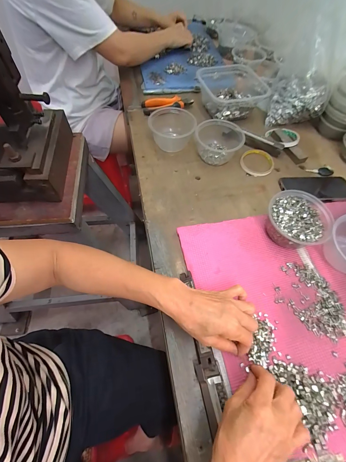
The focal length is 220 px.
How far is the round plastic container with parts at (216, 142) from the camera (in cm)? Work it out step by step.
Endpoints: (194, 137), (245, 138)
Actual span ≈ 12.8 cm
Span in pixels = √((245 - 194)² + (138 - 137)²) = 51 px
Distance from the camera = focal length · actual span / span in pixels = 220 · 12.8 / 51 = 55.2 cm
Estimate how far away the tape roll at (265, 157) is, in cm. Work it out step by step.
Endpoints: (239, 163), (274, 163)
Actual span ≈ 8.8 cm
Span in pixels = 274 - 239 = 35 px
Distance from the camera = focal length · actual span / span in pixels = 220 · 8.8 / 35 = 55.3 cm
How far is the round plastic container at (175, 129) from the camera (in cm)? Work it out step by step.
Endpoints: (148, 125), (196, 125)
Actual span ≈ 12.7 cm
Span in pixels = 196 - 148 = 48 px
Distance from the camera = focal length · actual span / span in pixels = 220 · 12.7 / 48 = 58.2 cm
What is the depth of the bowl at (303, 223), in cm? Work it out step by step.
Endpoints: (265, 223), (333, 222)
Actual span ≈ 13.4 cm
Span in pixels = √((333 - 265)² + (223 - 222)²) = 68 px
Distance from the camera = focal length · actual span / span in pixels = 220 · 13.4 / 68 = 43.4 cm
